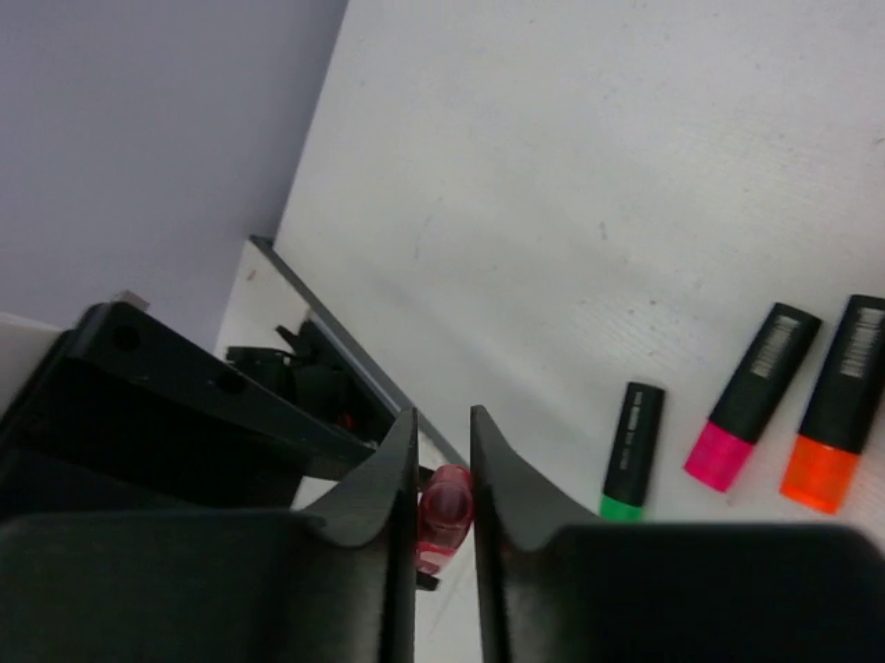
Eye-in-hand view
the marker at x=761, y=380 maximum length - 10 centimeters
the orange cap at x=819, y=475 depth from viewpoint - 26 centimeters
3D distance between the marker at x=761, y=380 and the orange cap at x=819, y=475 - 5 centimeters
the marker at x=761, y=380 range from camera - 28 centimeters
